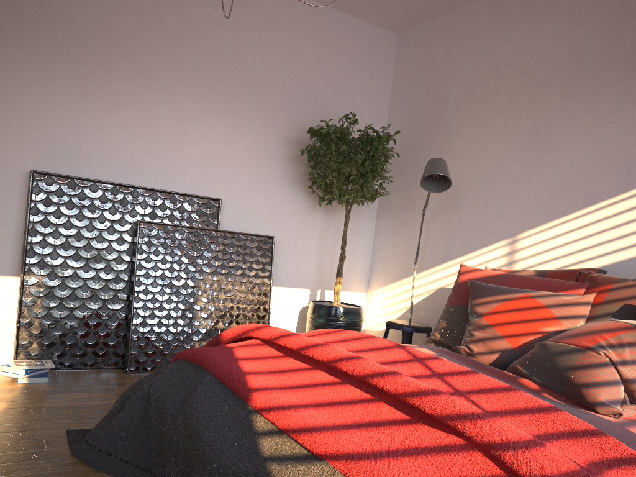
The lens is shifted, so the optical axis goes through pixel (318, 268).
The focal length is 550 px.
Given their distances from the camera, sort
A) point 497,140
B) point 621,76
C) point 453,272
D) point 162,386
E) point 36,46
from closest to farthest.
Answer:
1. point 162,386
2. point 621,76
3. point 36,46
4. point 497,140
5. point 453,272

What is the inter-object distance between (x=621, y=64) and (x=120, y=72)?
308 centimetres

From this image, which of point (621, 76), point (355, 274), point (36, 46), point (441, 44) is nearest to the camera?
point (621, 76)

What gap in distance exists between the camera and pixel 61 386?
3192mm

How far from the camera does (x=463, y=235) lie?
400 centimetres

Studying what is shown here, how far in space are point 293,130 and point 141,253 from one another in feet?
5.17

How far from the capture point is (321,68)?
447cm

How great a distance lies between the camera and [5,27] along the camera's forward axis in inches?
130

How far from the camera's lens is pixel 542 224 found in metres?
3.44

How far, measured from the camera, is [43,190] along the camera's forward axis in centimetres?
342

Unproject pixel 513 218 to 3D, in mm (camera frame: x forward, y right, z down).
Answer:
(3631, 1294, -329)

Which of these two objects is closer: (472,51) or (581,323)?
(581,323)

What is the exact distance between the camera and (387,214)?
4759 millimetres

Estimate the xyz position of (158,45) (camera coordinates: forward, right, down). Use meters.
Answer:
(3.79, -1.10, -1.54)

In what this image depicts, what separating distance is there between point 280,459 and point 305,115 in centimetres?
345

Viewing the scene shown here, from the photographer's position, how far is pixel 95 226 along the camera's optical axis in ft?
11.8

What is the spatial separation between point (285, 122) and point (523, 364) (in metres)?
2.81

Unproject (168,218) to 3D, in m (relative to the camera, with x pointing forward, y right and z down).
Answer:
(3.84, -1.04, -0.35)

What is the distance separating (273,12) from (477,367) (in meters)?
3.18

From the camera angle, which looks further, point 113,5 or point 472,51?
point 472,51

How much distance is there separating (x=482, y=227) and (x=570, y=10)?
1437 mm

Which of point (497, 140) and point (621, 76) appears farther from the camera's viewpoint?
point (497, 140)

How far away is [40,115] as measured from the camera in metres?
3.45
